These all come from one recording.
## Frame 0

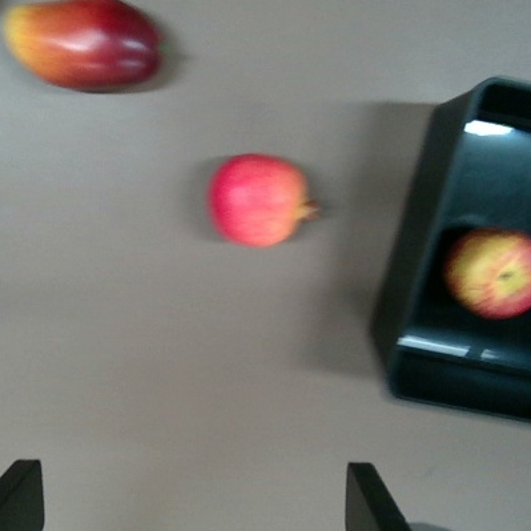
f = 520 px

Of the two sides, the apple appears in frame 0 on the right.
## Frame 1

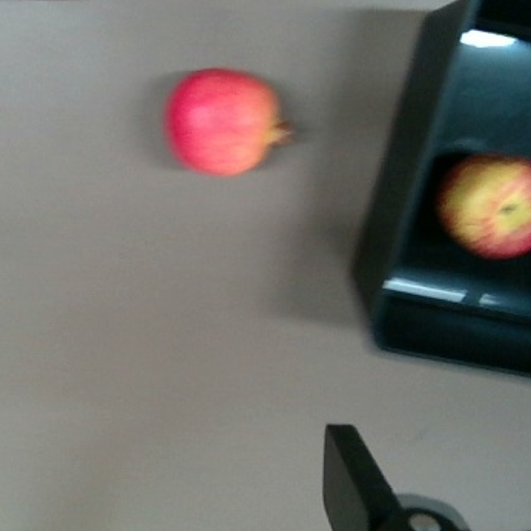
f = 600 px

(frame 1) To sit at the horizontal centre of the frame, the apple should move left.
